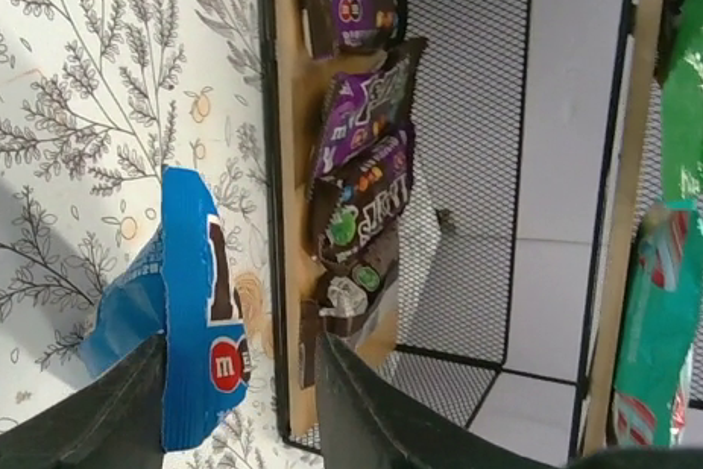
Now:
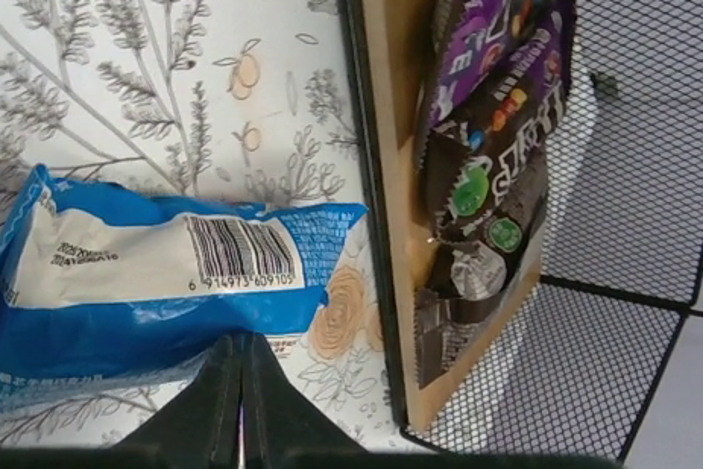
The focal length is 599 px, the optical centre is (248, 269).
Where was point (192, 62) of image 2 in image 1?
[171, 86]
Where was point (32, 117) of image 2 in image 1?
[78, 82]
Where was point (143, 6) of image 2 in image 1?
[150, 42]
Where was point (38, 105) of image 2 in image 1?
[83, 76]
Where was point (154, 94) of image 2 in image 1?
[147, 97]
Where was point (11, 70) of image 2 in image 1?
[73, 50]
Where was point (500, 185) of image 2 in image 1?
[363, 230]
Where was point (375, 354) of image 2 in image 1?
[267, 359]
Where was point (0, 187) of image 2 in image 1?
[52, 117]
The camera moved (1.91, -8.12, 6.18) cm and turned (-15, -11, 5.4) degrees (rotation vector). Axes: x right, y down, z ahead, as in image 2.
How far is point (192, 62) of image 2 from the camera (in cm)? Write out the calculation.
Same point in image 1: (171, 86)
Lens distortion: small
Without the rotation = (171, 86) rotated by (15, 11, -5.4) degrees = (258, -99)
Disparity in y = -99 - 62 = -161 px
Pixels from centre = -99 - 269 = -368 px
Depth = (focal length * move down - pixels from centre * move ahead) / disparity = (599 * (-8.12) - (-368) * 6.18) / (-161) = (-4863.88 - (-2274.24)) / (-161) = -2589.64 / (-161) = 16.1 cm
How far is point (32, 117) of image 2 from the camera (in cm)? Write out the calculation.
Same point in image 1: (78, 82)
Lens distortion: small
Without the rotation = (78, 82) rotated by (15, 11, -5.4) degrees = (159, -84)
Disparity in y = -84 - 117 = -201 px
Pixels from centre = -84 - 269 = -353 px
Depth = (focal length * move down - pixels from centre * move ahead) / disparity = (599 * (-8.12) - (-353) * 6.18) / (-201) = (-4863.88 - (-2181.54)) / (-201) = -2682.34 / (-201) = 13.3 cm
